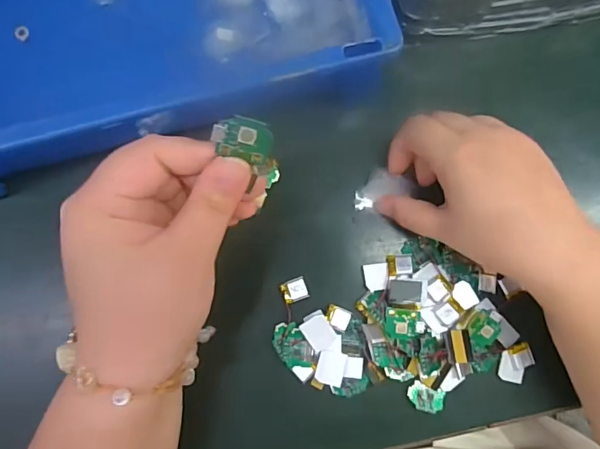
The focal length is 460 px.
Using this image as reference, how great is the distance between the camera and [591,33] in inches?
13.65

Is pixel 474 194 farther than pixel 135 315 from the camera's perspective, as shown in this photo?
Yes

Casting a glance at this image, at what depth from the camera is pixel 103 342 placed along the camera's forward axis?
21.4cm

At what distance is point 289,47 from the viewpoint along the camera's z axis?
324mm

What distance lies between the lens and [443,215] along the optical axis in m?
0.277

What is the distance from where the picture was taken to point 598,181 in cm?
35.8

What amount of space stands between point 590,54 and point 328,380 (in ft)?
1.051

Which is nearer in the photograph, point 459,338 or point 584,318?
point 584,318

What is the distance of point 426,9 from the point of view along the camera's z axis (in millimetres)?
298

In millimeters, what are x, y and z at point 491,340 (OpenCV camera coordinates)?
(131, 80, 305)

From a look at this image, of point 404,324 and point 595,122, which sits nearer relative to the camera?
point 404,324

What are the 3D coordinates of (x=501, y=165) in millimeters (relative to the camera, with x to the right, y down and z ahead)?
(115, -33, 255)

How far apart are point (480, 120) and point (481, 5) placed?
0.255ft

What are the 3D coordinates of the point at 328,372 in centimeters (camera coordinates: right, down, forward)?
(1.9, 9.8, 30.4)

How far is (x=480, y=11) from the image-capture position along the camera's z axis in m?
0.302

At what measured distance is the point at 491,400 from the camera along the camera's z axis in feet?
1.206

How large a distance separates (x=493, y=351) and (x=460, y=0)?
0.773 feet

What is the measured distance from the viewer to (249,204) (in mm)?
238

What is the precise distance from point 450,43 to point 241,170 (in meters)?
0.216

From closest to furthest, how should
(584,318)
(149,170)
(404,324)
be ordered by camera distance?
(149,170), (584,318), (404,324)

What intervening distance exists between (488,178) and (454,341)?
0.117 m

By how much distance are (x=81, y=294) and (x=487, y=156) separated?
217 millimetres

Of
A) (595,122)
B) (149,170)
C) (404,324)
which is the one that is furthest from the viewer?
(595,122)
